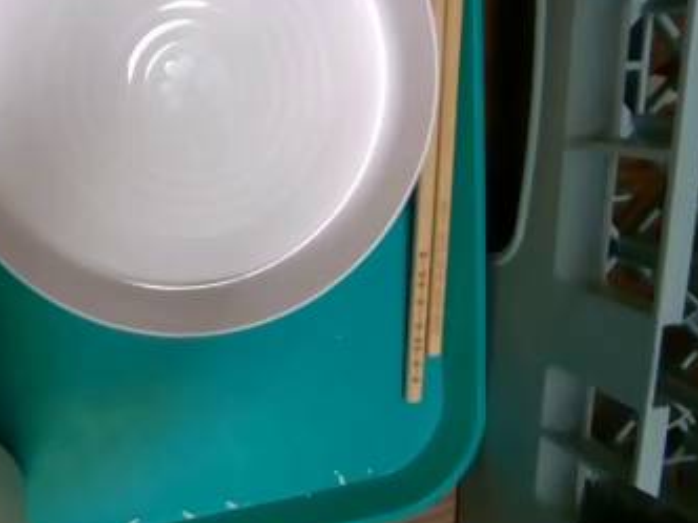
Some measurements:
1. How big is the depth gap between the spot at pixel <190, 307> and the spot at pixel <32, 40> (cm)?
about 4 centimetres
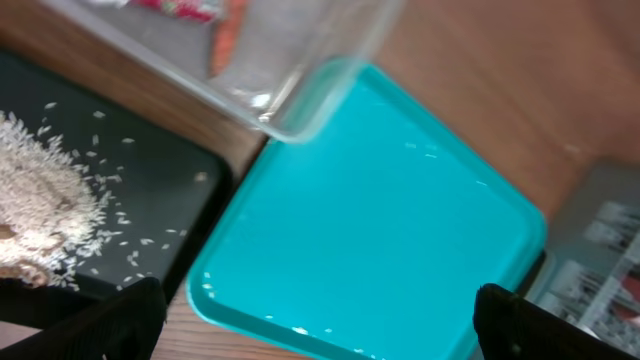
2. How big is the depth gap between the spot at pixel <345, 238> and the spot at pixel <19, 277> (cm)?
about 10 centimetres
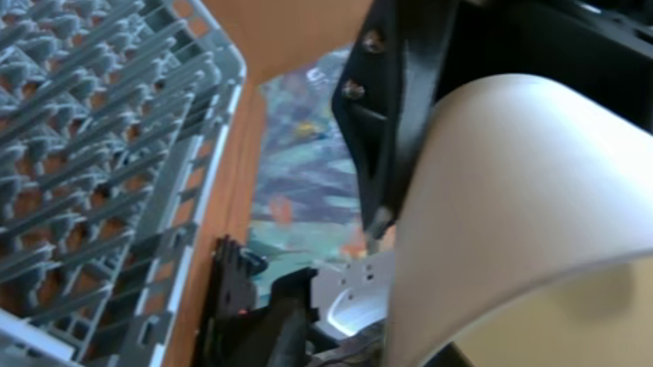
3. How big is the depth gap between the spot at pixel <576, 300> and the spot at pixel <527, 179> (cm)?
about 4 centimetres
